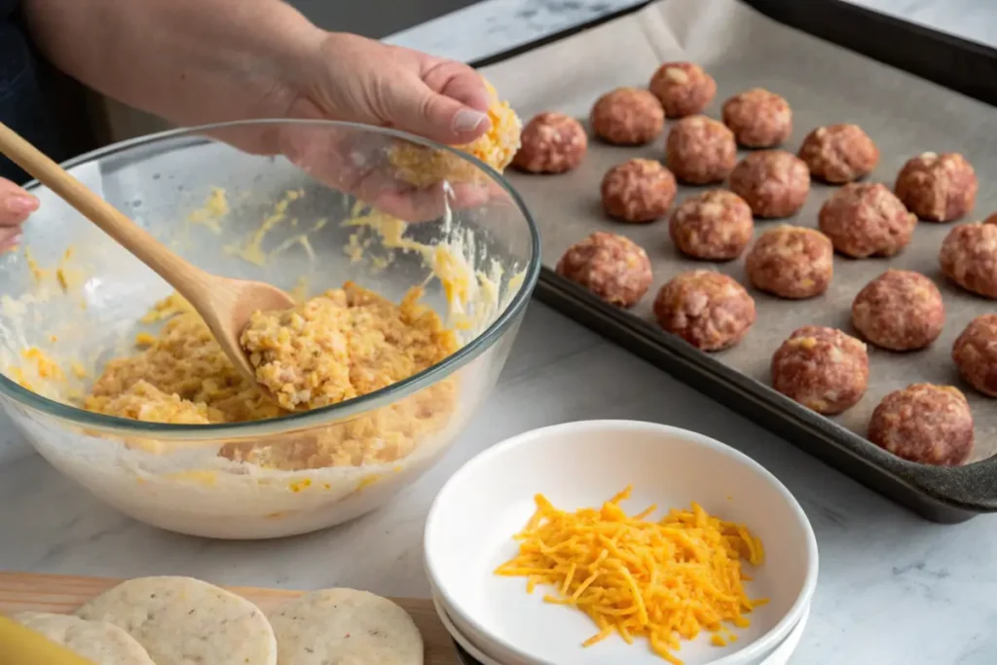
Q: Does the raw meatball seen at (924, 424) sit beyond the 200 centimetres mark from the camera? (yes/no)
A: No
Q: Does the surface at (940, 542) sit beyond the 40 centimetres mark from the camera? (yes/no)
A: Yes
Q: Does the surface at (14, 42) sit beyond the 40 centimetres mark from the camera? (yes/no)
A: Yes
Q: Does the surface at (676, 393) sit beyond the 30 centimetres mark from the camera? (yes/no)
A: Yes
